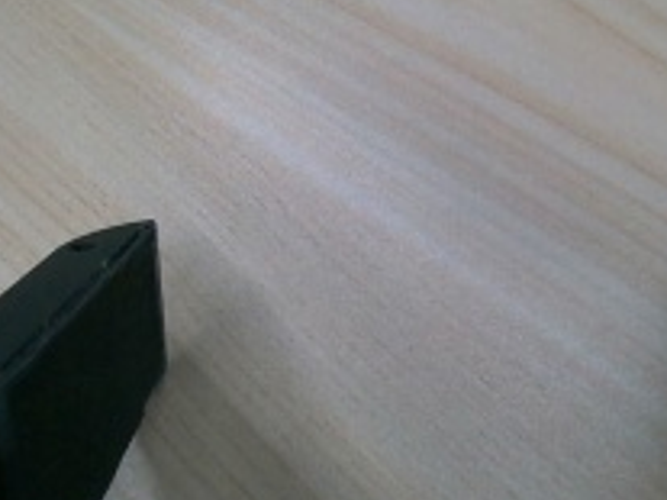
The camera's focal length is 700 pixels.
Q1. quick q: the surface at (133, 379) farther from cam than the surface at (407, 211)?
[a] No [b] Yes
A1. [a] No

Q2. Depth to the surface at (169, 440), please.
[a] 3.9 in [b] 6.0 in
A2. [a] 3.9 in

Q3. Depth to the surface at (240, 266), please.
[a] 6.1 in [b] 4.3 in
A3. [b] 4.3 in

Q4. i need the depth for the surface at (243, 230)
[a] 9.3 in [b] 3.0 in [c] 6.4 in [d] 4.4 in
A4. [d] 4.4 in

Q5. depth of the surface at (249, 156)
[a] 4.6 in [b] 2.9 in
A5. [a] 4.6 in

Q6. What depth does the camera see the surface at (488, 140) at?
[a] 9.4 in [b] 19.3 in [c] 4.6 in
A6. [c] 4.6 in

Q7. how far is the surface at (240, 266) from the surface at (169, 440) in real life
[a] 3.4 in [b] 1.9 in [c] 1.1 in
A7. [c] 1.1 in

